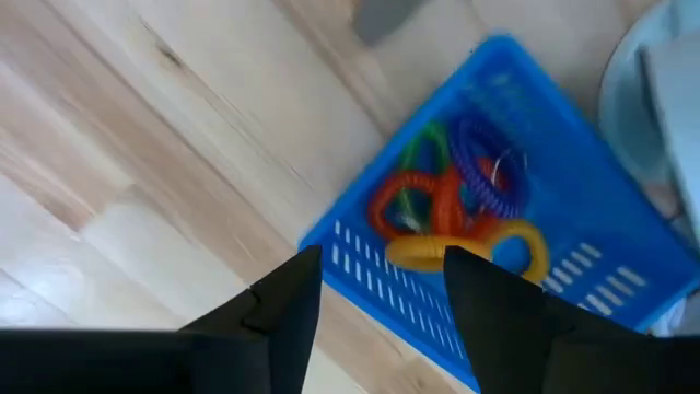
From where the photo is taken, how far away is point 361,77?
0.179m

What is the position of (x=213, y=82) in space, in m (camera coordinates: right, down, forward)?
(-0.067, -0.056, 0.173)

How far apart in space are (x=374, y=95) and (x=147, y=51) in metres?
0.110

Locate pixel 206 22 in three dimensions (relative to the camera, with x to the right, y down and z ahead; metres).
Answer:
(-0.068, -0.082, 0.165)

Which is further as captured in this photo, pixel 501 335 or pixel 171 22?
pixel 171 22

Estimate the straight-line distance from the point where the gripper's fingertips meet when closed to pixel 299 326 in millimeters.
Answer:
39

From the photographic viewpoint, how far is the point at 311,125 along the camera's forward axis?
0.601 feet

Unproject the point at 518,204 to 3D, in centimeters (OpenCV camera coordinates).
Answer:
(8.5, 0.3, 18.1)

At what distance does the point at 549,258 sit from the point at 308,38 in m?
0.186

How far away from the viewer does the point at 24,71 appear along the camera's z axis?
0.163 meters

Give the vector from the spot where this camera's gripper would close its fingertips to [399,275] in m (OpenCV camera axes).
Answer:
(0.015, 0.023, 0.082)

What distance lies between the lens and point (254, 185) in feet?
0.622

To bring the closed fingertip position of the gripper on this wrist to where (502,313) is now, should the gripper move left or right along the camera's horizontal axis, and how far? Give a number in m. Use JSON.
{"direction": "right", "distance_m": 0.020}

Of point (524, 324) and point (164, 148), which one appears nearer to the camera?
point (524, 324)

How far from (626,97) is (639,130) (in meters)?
0.021

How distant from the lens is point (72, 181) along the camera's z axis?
0.180 m

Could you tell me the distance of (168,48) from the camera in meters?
0.166

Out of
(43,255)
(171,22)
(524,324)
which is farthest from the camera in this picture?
(43,255)

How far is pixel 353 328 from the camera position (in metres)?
0.223

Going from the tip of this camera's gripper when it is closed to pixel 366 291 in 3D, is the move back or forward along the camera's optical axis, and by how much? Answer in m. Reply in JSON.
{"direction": "forward", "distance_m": 0.048}

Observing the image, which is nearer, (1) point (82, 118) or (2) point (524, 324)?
(2) point (524, 324)

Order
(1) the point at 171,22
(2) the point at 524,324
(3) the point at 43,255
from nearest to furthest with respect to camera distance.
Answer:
1. (2) the point at 524,324
2. (1) the point at 171,22
3. (3) the point at 43,255

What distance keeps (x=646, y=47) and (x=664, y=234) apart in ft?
0.266

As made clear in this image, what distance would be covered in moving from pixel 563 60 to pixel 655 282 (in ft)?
0.394

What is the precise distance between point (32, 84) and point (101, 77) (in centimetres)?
3.1

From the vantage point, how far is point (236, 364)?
1.90 inches

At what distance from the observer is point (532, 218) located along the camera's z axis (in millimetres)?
209
